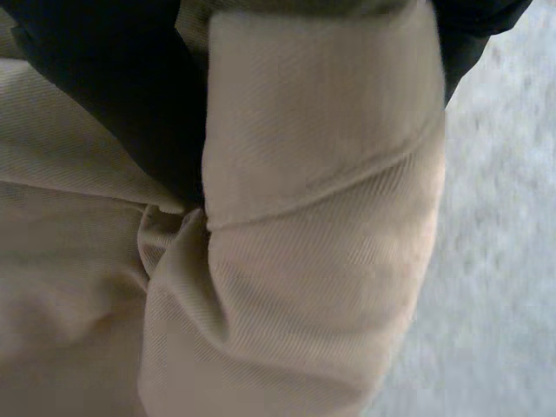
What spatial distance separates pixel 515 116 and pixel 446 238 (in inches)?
9.75

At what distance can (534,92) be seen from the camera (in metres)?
0.572

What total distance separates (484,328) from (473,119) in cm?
32.2

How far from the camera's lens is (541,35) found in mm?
593

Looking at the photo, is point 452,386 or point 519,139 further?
point 519,139

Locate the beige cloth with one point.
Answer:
[321,218]

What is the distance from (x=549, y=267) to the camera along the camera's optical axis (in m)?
0.524

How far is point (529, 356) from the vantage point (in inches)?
19.50

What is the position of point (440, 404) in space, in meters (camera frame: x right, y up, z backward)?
(0.225, -0.272, -0.463)

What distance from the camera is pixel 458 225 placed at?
0.511m

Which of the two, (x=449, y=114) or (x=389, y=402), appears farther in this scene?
(x=449, y=114)

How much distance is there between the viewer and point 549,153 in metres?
0.558

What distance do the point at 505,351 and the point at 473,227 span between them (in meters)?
0.183

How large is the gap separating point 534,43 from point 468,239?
0.378 metres

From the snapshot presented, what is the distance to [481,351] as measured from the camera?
0.485 m

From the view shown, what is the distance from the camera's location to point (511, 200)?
53.3 centimetres

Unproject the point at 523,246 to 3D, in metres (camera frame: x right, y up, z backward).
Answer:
(0.383, -0.063, -0.523)
